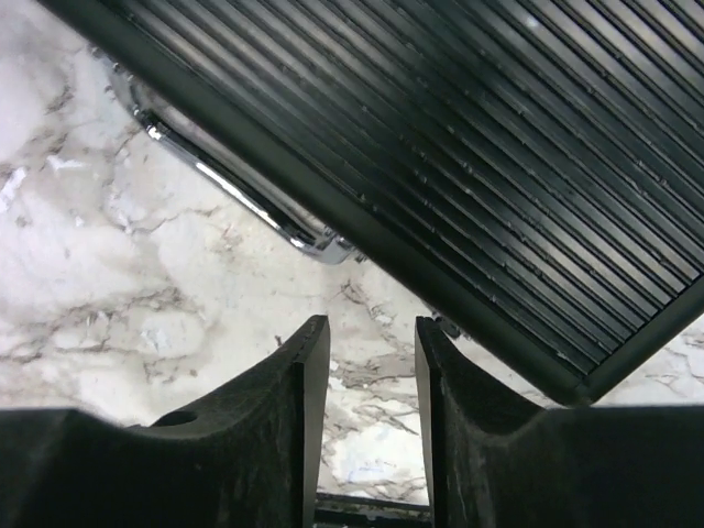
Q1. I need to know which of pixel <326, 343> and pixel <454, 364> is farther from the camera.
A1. Pixel <326, 343>.

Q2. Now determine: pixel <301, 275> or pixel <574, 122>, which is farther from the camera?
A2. Pixel <301, 275>.

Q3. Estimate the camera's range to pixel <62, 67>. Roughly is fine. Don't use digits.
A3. Two hundred twelve millimetres.

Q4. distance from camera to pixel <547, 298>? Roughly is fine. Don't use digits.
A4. One hundred thirty-seven millimetres.

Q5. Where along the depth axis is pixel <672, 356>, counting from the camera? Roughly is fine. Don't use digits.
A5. One hundred ninety-nine millimetres.

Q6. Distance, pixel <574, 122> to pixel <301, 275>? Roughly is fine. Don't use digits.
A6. One hundred thirty-seven millimetres.

